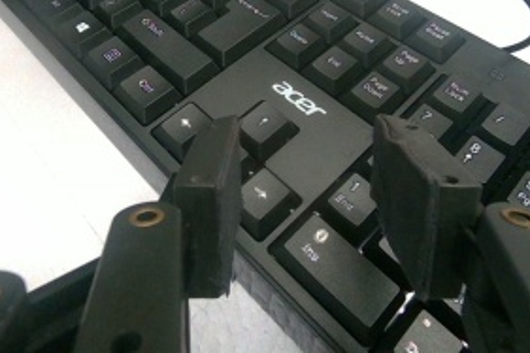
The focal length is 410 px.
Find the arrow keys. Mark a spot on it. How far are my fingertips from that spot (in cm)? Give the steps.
Where the fingertips would meet: pixel (303, 149), depth ≈ 11.2 cm
Arrow keys: pixel (265, 127), depth ≈ 14.1 cm
Ahead = object depth - fingertip depth = 14.1 - 11.2 = 2.9 cm
Right of the fingertips ≈ -1.1 cm
Down from the fingertips ≈ -0.6 cm
Straight-line distance = √(ahead² + right² + down²) = √(2.9² + (-1.1)² + (-0.6)²) = 3.2 cm
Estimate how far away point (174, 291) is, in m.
0.054
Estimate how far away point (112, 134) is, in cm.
16.1
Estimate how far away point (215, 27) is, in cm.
17.0
